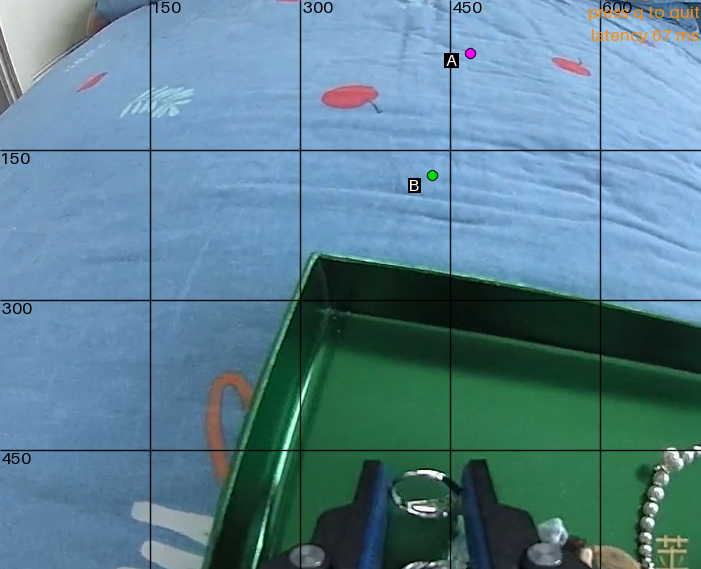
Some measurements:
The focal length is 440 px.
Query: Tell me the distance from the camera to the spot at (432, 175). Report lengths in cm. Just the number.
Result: 24.8
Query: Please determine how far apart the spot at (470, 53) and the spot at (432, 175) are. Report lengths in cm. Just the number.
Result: 23.4
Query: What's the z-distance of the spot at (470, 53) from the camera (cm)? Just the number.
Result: 39.1
